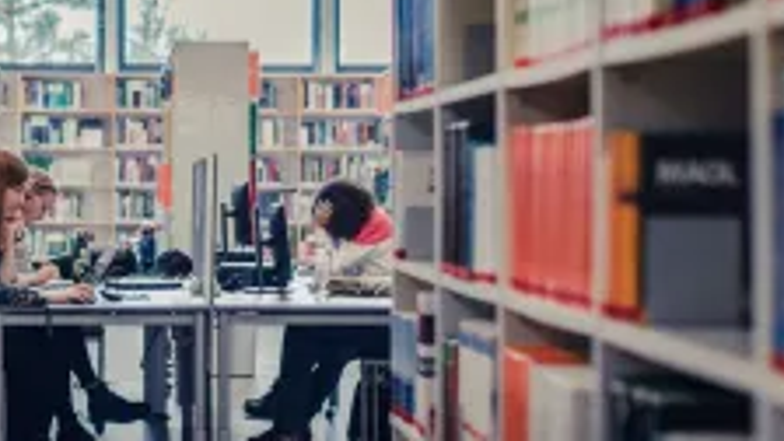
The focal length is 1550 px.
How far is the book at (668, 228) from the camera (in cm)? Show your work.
Edge pixels: (675, 130), (675, 326)
Physical size: about 26.2 cm
Apparent size = 326 - 130 = 196 px
Distance from the camera = focal length * physical size / apparent size = 1550 * 26.2 / 196 = 207.2 cm
